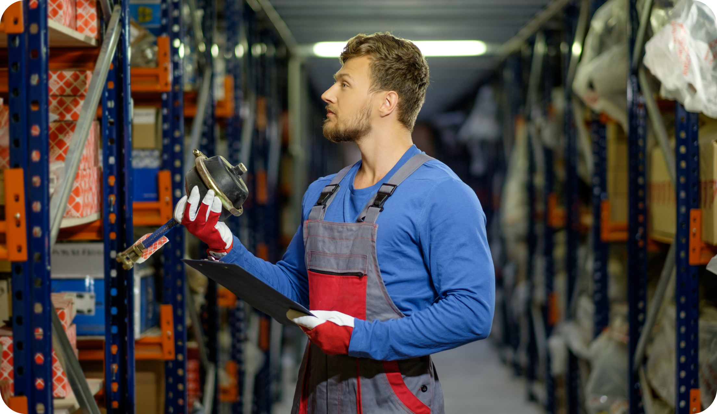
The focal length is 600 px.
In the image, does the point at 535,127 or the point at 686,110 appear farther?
the point at 535,127

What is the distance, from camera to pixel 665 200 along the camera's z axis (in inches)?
120

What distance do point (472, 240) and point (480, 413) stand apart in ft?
13.0

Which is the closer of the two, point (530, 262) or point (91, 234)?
point (91, 234)

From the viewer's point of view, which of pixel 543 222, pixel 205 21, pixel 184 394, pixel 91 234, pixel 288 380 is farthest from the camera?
pixel 288 380

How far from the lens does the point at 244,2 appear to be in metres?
4.47

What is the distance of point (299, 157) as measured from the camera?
25.2 ft

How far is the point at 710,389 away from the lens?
260 cm

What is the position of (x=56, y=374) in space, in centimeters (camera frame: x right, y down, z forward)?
(-108, 60, 212)

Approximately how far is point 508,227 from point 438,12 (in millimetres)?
2581

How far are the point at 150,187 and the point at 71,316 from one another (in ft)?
3.10

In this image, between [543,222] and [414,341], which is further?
[543,222]

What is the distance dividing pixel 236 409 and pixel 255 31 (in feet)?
9.78

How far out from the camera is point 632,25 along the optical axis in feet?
9.93

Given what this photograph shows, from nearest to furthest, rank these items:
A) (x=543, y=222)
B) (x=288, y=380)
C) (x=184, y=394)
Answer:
1. (x=184, y=394)
2. (x=543, y=222)
3. (x=288, y=380)

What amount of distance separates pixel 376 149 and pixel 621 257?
2.85m

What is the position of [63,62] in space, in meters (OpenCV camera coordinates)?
(-1.08, -0.53, 2.17)

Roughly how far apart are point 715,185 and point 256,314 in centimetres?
384

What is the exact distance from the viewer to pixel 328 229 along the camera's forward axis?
5.87 feet

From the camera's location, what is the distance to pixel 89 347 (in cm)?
271

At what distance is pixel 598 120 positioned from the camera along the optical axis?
3.82 m

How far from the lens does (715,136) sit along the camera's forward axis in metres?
2.58

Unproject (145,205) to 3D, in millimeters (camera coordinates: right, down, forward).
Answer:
(-1024, -7, 2865)
